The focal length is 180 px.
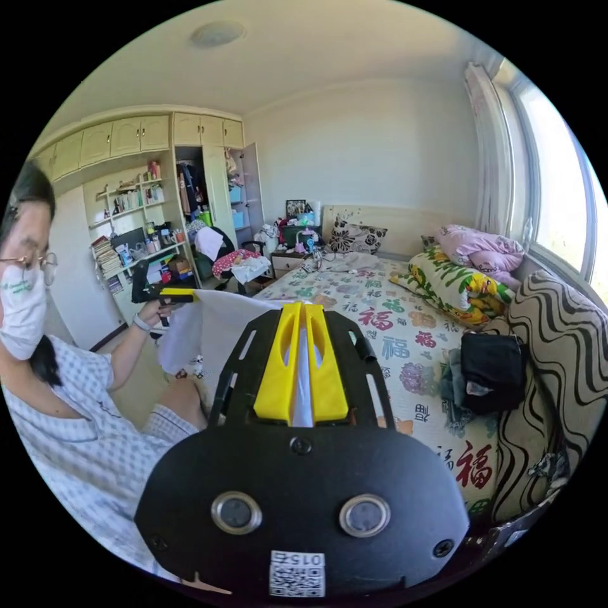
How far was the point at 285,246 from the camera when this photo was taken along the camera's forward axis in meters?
2.668

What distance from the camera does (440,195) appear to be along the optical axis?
167.0cm

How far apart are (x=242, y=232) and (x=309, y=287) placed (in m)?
2.258

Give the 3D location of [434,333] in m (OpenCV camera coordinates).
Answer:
(0.942, 0.173, 1.058)

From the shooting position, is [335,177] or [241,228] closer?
[335,177]

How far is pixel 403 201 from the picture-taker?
6.476 feet

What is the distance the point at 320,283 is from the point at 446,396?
1.431 meters

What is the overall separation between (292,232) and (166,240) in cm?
195.3

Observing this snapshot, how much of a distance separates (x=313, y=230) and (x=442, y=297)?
1.928 metres

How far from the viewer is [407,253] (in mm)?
2245

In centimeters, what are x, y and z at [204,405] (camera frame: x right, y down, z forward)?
(-47.6, 46.9, 72.6)

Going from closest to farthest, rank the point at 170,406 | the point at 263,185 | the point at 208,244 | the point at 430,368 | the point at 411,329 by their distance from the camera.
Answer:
the point at 170,406
the point at 430,368
the point at 411,329
the point at 208,244
the point at 263,185

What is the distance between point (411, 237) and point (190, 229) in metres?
3.252

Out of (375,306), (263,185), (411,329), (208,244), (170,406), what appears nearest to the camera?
(170,406)

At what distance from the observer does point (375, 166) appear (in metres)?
1.879

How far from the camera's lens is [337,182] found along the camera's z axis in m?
2.221

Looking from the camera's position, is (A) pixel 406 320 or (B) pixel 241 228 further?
(B) pixel 241 228

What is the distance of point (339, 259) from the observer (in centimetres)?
214.6

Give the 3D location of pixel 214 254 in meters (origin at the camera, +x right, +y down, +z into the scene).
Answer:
(-1.121, -0.699, 2.069)

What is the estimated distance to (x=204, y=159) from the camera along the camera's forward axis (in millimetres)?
1912

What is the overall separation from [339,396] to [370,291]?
165.8cm

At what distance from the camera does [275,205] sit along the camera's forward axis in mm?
2806

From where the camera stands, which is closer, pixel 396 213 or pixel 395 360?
pixel 395 360
